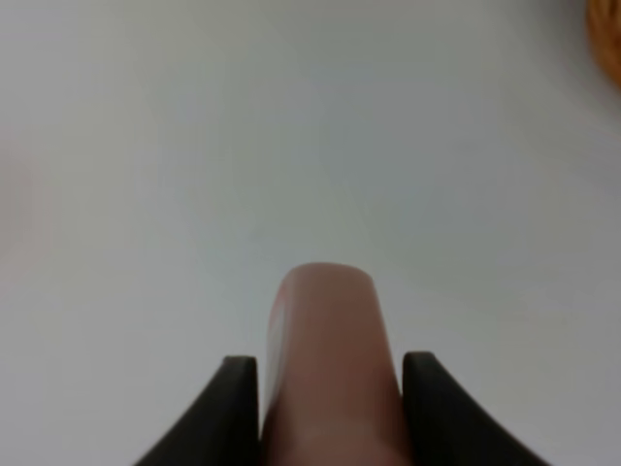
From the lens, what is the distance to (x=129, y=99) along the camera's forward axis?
282 mm

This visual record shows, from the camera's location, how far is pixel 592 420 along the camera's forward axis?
0.09 metres

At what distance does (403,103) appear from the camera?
0.943 feet

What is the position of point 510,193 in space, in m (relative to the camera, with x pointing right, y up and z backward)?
(0.101, 0.022, -0.295)

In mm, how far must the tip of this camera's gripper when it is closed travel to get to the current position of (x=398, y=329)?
183

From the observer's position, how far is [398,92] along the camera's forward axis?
0.940ft

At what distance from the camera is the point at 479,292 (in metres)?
0.30

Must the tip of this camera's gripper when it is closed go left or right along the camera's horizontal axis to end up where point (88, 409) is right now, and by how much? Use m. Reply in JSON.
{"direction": "left", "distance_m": 0.042}

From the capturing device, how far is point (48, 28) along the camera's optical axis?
0.28 m

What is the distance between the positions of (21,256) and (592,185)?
0.926ft

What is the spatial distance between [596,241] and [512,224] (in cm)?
4.4

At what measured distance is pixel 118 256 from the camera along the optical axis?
0.29m

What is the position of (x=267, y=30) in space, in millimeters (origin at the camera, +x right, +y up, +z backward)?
(-20, 99, -281)

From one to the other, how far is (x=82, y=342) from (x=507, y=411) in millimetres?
217

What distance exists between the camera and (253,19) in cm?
28.0

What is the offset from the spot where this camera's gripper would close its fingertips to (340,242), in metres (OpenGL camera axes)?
(0.011, 0.028, -0.172)

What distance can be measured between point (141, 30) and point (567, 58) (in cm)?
20.6

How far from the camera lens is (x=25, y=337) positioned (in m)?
0.29

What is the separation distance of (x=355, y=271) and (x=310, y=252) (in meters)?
0.03

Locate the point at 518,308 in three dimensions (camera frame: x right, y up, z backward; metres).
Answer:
(0.107, -0.036, -0.300)

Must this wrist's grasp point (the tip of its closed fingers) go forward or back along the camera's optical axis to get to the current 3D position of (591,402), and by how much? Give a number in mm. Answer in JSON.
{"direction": "back", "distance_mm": 25}

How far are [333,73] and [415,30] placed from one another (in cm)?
4.4
